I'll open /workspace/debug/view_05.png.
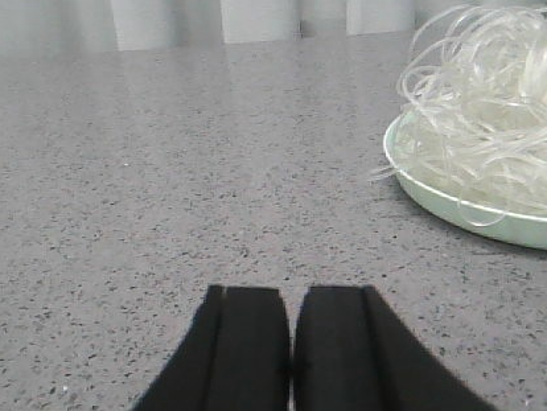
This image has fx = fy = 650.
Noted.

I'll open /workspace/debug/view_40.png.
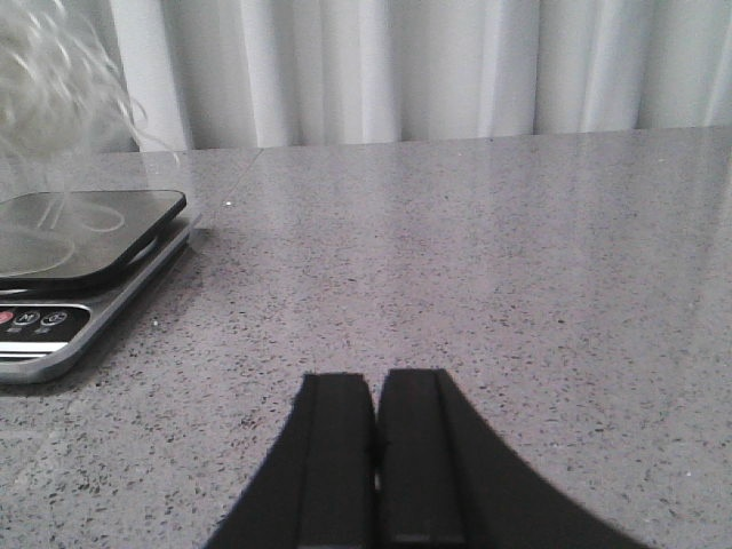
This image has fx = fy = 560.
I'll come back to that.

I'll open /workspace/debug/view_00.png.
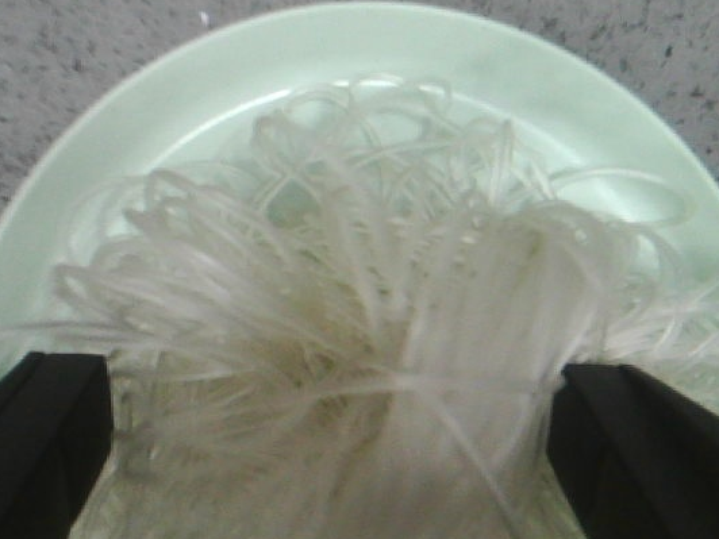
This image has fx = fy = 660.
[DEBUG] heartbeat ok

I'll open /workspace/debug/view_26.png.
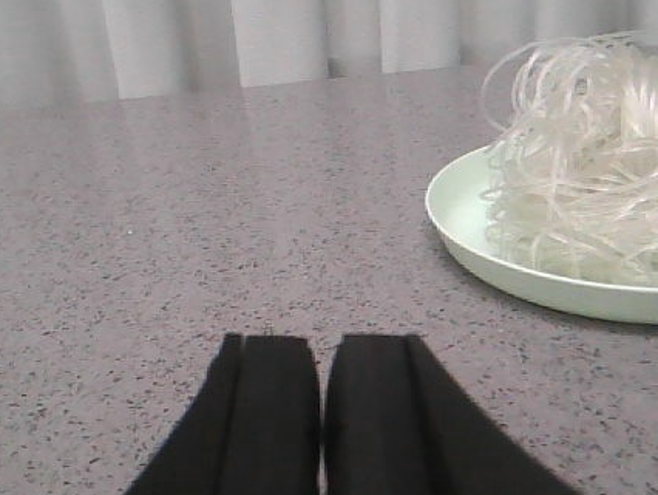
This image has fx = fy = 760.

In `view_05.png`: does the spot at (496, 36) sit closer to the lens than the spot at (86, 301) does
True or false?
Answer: False.
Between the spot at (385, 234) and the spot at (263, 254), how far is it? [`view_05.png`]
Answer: About 5.8 centimeters, straight-line.
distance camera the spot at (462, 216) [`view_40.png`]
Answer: Depth: 46.0 centimeters.
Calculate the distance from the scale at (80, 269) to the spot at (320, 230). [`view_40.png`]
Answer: I get 18.4 centimeters.
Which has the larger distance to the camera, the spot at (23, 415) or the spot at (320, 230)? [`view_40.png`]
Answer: The spot at (320, 230) is the farther one.
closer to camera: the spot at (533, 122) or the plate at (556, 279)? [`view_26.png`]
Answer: Going with the plate at (556, 279).
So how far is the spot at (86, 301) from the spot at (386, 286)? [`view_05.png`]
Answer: I get 12.5 centimeters.
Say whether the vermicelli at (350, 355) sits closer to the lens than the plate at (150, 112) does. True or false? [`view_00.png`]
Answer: True.
